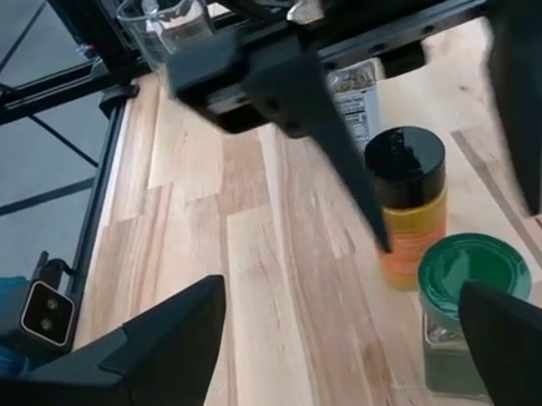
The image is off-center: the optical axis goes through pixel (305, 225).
Q1. How far is the lid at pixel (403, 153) from the fingertips along the camera's axes (x right, y down, z forward)? Express x, y, z in inches as the signed offset from the fingertips to it.
A1. (1.5, -2.2, 3.8)

Q2. To reach the green-lidded jar, what x, y, z offset in inches should be added to the fingertip position? Axes are the camera's: x right, y down, z forward.
A2. (2.4, -0.2, 2.5)

